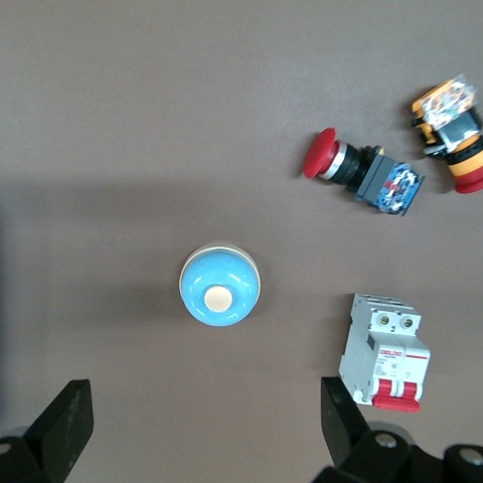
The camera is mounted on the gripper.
Q: What's the grasp width for the white-and-red circuit breaker?
Options: 0.8 inches | 0.4 inches | 2.6 inches | 1.4 inches
A: 2.6 inches
